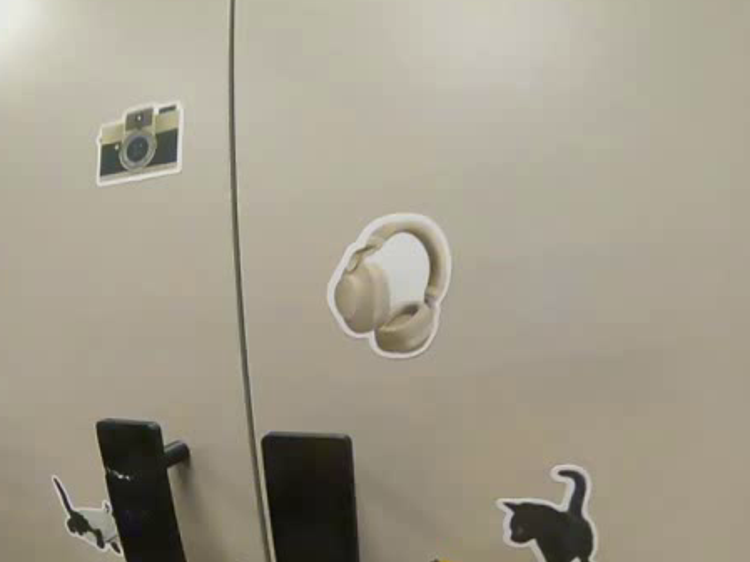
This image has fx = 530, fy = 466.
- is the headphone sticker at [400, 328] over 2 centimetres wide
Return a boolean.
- true
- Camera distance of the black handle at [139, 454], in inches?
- Along the camera's viewing axis, the black handle at [139, 454] is 7.4 inches out.
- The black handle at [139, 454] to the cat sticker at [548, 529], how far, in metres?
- The real-world distance between the black handle at [139, 454] and the cat sticker at [548, 529] is approximately 0.159 metres.
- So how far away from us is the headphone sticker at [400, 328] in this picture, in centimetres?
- The camera sees the headphone sticker at [400, 328] at a depth of 18.8 centimetres.
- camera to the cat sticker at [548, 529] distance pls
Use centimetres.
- The cat sticker at [548, 529] is at a depth of 17.5 centimetres.
